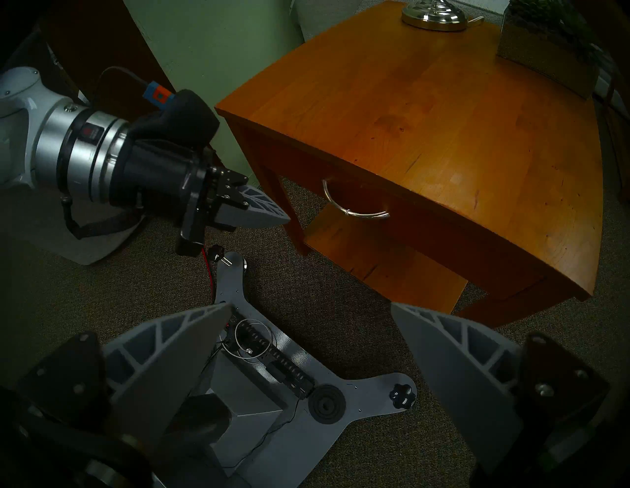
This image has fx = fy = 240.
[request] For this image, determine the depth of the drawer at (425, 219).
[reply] 265 millimetres
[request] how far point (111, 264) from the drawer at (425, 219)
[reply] 1374 millimetres
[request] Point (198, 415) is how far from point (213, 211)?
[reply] 458 millimetres
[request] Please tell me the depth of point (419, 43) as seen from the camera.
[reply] 383 millimetres
